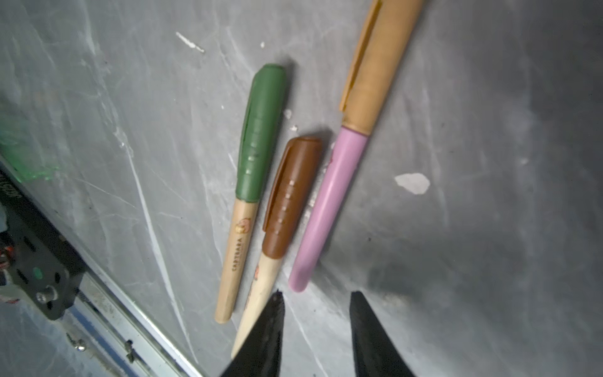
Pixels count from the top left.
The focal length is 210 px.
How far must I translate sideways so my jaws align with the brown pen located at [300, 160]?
left by 0.5 cm

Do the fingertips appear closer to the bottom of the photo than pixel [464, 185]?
yep

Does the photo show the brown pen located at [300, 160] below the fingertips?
nope

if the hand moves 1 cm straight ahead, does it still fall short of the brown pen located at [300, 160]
yep

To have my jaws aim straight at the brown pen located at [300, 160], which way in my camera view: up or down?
up

